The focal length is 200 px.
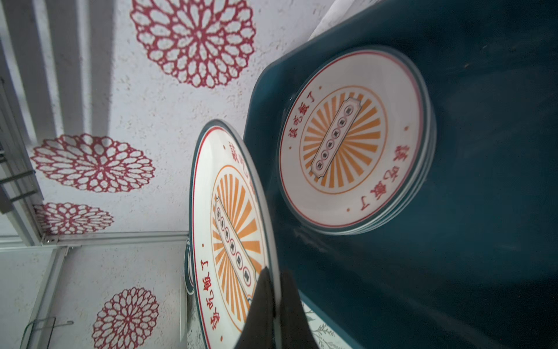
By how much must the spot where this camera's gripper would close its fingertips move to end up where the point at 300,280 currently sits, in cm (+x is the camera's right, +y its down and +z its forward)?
(2.4, 5.6, 10.4)

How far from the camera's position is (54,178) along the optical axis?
0.437m

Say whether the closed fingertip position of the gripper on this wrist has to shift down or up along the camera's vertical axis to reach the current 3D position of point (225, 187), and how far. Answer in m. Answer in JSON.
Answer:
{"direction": "up", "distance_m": 0.036}

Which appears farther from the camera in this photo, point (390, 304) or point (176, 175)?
point (176, 175)

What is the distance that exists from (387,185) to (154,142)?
18.11 inches

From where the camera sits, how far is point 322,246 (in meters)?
0.253

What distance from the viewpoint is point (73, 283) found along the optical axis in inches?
23.50

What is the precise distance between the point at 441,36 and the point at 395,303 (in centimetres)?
22.0

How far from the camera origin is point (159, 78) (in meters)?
0.330

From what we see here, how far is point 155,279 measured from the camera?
0.720 metres

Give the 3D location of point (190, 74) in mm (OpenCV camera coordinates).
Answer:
(-151, -154, 339)

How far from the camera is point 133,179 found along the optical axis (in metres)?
0.506

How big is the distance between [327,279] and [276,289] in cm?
15.3

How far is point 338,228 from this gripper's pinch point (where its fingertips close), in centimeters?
10.6

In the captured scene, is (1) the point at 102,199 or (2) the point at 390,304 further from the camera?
(1) the point at 102,199

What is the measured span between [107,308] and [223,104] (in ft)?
2.343

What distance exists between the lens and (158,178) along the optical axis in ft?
1.724

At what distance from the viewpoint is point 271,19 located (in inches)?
11.92

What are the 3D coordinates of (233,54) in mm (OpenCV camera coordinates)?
(-74, -182, 329)

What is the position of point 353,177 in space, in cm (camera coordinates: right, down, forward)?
(7.2, 0.7, 18.4)

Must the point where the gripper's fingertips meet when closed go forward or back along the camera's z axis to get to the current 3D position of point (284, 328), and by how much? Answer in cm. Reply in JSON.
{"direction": "back", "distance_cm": 3.3}

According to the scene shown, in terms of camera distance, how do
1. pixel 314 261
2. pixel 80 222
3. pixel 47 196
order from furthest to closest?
pixel 80 222
pixel 47 196
pixel 314 261

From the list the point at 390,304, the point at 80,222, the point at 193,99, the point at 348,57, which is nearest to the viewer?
the point at 390,304

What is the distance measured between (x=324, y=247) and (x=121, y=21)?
38.8cm

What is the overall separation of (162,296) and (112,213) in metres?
0.336

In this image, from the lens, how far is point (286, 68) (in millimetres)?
275
